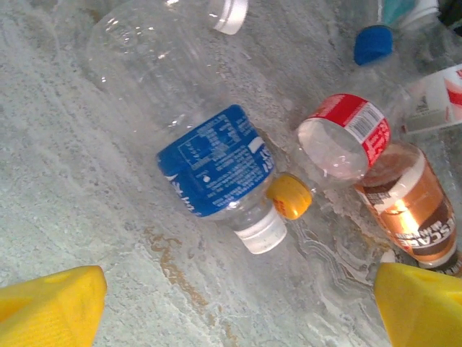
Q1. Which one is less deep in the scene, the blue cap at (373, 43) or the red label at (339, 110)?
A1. the red label

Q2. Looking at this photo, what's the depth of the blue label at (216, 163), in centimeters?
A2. approximately 15.3 cm

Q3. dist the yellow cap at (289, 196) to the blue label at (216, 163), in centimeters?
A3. approximately 6.4 cm

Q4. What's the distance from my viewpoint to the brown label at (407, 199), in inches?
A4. approximately 8.3 in

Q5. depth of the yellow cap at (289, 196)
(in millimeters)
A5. approximately 191 mm

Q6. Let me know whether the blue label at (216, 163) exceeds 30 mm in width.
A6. yes

